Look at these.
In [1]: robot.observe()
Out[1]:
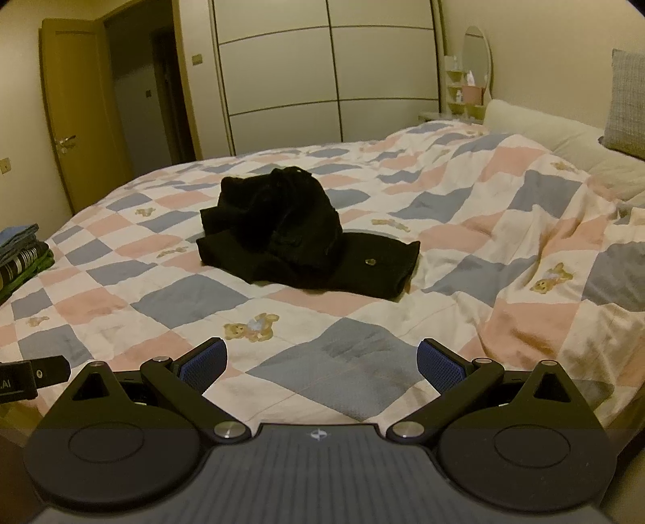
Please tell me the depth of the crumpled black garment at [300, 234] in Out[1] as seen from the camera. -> ~18 inches
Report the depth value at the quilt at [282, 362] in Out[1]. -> ~13 inches
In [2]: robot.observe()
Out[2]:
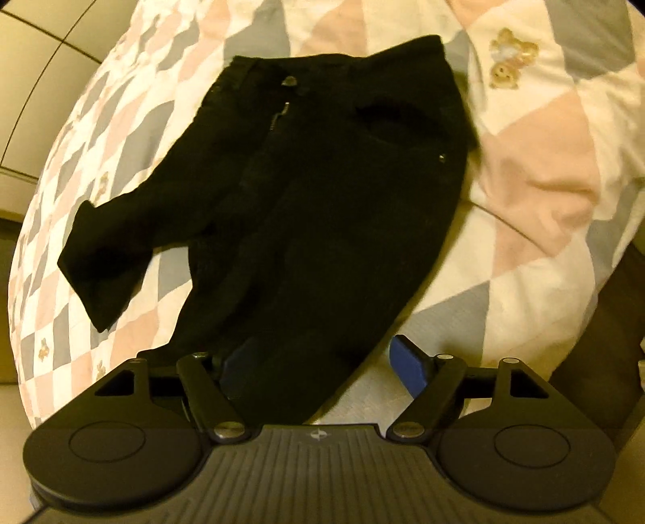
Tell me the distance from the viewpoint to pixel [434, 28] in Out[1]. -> ~65 inches
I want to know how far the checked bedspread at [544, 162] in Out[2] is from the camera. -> ~7 inches
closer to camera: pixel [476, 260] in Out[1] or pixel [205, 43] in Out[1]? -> pixel [476, 260] in Out[1]
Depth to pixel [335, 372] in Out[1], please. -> ~12 inches
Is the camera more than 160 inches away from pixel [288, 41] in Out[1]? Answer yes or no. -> no
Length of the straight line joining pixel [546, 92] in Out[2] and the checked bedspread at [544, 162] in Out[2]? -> ~3 inches
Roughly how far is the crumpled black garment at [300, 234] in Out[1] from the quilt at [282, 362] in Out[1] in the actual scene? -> ~8 inches
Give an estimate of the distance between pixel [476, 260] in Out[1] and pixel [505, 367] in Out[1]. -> ~9 inches
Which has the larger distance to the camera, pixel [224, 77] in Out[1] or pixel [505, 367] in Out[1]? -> pixel [224, 77] in Out[1]
